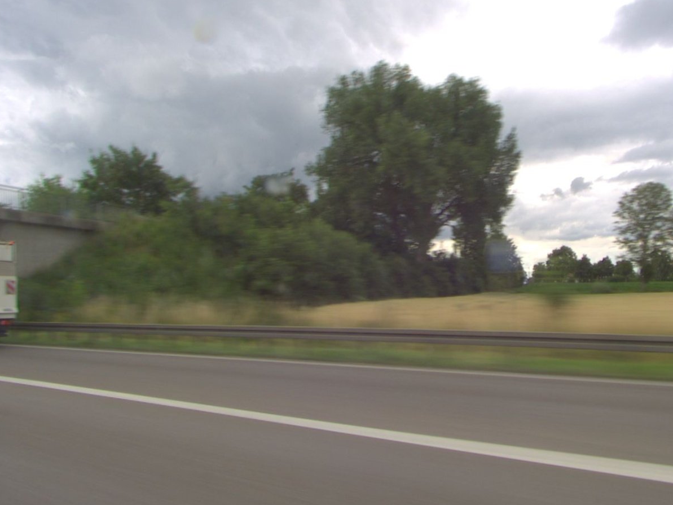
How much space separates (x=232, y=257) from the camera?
39633 mm

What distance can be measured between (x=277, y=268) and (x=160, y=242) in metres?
7.83

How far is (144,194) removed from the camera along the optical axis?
59.1 m

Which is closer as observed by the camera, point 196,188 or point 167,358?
point 167,358

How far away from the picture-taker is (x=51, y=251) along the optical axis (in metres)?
35.9

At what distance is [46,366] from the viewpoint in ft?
44.1

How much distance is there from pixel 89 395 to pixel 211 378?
2.25 metres

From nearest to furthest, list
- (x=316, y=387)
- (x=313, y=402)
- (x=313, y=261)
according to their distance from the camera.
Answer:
(x=313, y=402) < (x=316, y=387) < (x=313, y=261)

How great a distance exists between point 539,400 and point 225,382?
219 inches

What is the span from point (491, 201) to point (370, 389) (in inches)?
2393

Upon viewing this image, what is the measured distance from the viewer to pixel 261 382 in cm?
1011

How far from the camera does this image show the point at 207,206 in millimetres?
41745

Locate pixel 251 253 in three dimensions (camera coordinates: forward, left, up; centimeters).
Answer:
(3760, 548, -10)

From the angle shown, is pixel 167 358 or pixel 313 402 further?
pixel 167 358

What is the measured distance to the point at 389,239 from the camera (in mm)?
63812

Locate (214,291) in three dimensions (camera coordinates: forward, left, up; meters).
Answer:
(32.54, 6.80, -2.19)

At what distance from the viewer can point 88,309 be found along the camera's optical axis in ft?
85.4

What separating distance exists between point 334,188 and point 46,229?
29604mm

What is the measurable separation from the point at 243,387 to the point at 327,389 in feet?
4.75

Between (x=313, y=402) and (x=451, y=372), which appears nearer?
(x=313, y=402)

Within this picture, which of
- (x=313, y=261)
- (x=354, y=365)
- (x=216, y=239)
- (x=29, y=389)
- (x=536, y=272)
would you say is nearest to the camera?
(x=29, y=389)

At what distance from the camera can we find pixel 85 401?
28.3 feet

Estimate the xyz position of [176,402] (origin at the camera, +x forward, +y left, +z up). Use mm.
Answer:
(8381, 2322, -2115)
